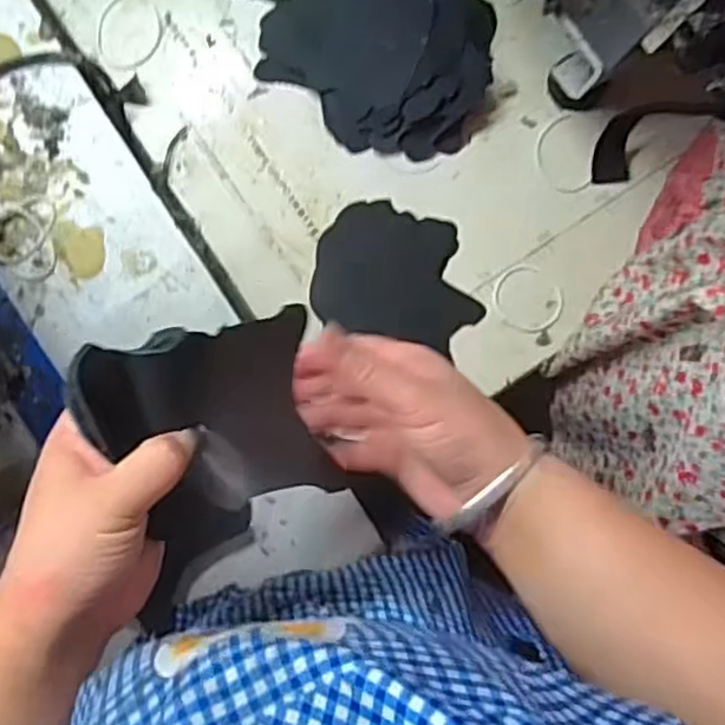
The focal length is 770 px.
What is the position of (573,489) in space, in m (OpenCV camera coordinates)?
(0.091, 0.055, 0.363)

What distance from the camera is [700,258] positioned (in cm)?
45.4

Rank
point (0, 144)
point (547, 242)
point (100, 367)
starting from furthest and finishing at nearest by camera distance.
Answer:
point (547, 242) > point (0, 144) > point (100, 367)

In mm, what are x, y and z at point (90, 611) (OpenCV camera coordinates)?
(-111, 99, 307)

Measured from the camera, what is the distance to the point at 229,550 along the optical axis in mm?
516

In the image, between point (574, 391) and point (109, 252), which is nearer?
point (109, 252)

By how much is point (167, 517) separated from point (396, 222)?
255mm

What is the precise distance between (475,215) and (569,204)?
0.220 feet

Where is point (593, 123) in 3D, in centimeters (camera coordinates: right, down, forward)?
(16.2, -17.3, 56.8)

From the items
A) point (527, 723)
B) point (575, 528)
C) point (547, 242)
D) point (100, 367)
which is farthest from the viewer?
point (547, 242)

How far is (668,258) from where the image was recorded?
18.51 inches

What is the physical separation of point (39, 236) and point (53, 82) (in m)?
0.11

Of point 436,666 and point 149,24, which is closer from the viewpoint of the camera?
point 436,666

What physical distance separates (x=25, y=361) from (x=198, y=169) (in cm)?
18.6

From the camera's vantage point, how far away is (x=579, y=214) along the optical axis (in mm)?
564

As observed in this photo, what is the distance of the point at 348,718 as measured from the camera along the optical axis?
0.716ft

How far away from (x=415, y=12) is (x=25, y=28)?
272mm

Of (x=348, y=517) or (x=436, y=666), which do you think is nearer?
(x=436, y=666)

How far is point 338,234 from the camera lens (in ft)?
1.78

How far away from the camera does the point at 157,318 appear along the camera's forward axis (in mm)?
515

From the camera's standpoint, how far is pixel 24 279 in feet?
1.64

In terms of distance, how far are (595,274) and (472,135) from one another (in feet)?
0.43

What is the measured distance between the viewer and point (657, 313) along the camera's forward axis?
1.479 ft
